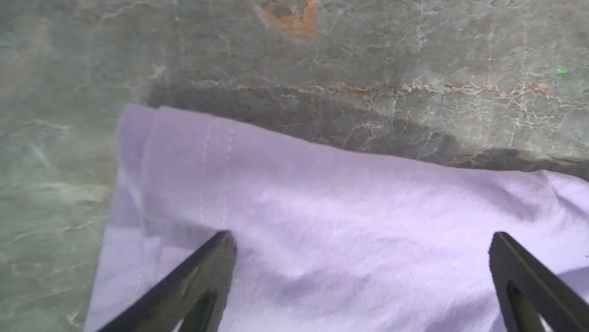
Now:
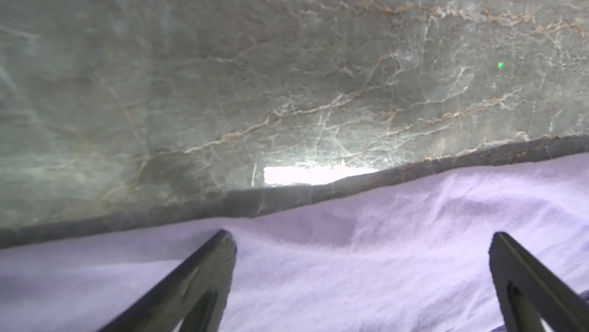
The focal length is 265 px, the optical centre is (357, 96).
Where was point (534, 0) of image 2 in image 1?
[495, 72]
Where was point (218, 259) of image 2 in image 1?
on the gripper
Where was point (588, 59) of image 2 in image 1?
[555, 117]
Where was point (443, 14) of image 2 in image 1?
[409, 89]
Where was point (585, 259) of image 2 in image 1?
hidden
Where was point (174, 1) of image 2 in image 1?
[177, 95]
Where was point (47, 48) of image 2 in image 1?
[76, 135]
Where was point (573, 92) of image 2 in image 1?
[545, 148]
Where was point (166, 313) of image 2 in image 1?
on the gripper
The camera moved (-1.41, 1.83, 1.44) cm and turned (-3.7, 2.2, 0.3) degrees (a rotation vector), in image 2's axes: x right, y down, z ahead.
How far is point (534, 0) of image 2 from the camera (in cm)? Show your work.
Same point in image 1: (495, 72)
Lens distortion: small, but non-square pixels can throw off triangulation
Depth by eye ≈ 11.0 cm
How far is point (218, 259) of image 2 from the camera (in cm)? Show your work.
Same point in image 1: it moves with the camera, so can't triangulate
Depth by eye ≈ 9.3 cm
